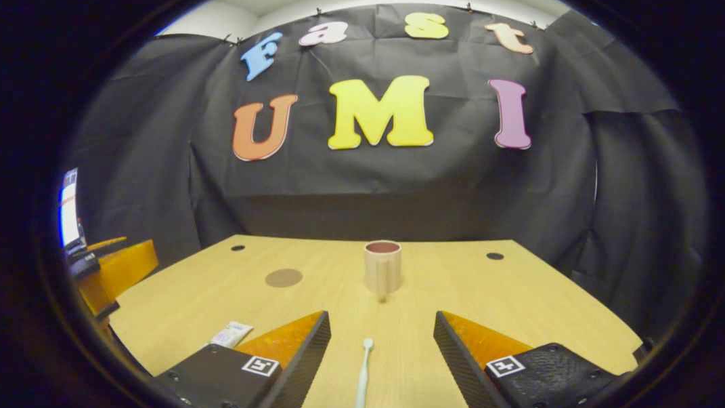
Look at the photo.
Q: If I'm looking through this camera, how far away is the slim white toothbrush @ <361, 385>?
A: The camera is 16.5 cm from the slim white toothbrush @ <361, 385>.
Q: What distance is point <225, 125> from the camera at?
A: 79.7 cm, roughly.
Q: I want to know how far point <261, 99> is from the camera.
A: Its depth is about 76.9 cm.
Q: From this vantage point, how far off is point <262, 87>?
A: Point <262, 87> sits about 76.5 cm away.
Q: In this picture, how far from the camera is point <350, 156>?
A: The depth is 72.1 cm.
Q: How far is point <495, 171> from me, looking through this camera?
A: Maybe 61.6 cm.
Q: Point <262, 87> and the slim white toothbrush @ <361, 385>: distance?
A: It's about 112.6 cm.
